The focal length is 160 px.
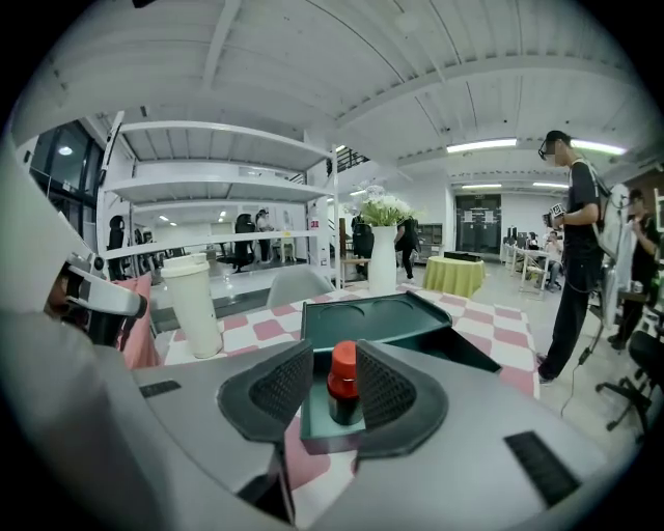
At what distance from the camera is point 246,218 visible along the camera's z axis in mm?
2400

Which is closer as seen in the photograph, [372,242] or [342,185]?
[372,242]

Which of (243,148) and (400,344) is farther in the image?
(243,148)

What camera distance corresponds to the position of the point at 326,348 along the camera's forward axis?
189mm

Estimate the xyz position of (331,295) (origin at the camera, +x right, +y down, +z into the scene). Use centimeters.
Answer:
(-0.8, 11.7, 56.8)

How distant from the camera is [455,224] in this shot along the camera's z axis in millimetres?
4563

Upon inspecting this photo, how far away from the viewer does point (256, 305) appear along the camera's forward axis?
110.9cm

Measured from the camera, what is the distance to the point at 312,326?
24.2cm

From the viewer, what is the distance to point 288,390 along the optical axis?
0.238ft

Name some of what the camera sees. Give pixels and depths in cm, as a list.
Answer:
- small bottle (341, 390): 12.0 cm

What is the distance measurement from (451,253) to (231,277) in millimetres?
2425

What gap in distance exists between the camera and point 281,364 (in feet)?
0.23

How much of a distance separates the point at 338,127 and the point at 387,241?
266.3cm

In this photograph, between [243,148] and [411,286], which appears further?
[243,148]

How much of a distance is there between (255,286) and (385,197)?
1.19m

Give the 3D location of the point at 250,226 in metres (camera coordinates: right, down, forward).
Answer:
(-1.430, -0.632, 2.467)

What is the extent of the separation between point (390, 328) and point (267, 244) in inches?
192.59

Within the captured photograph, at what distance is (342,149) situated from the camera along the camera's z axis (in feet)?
14.55
